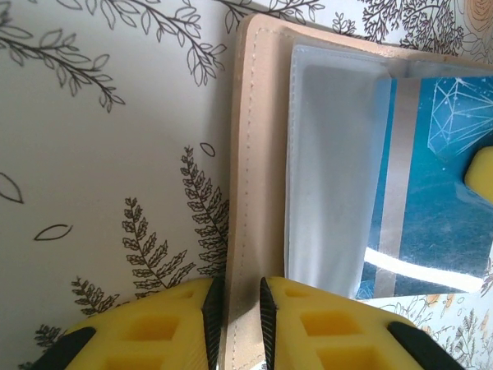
> Project the fingertip-to-patterned blue card at pixel 442,181 vector onto the approach axis: how long is it?
(a) 4.0 centimetres
(b) 7.9 centimetres
(a) 4.0 centimetres
> Left of the end effector or right of it, where's the patterned blue card at pixel 442,181?
(a) right
(b) left
(a) right
> which way in the cam pic up or down so the jaws face the patterned blue card at pixel 442,181
(a) up
(b) down
(a) up
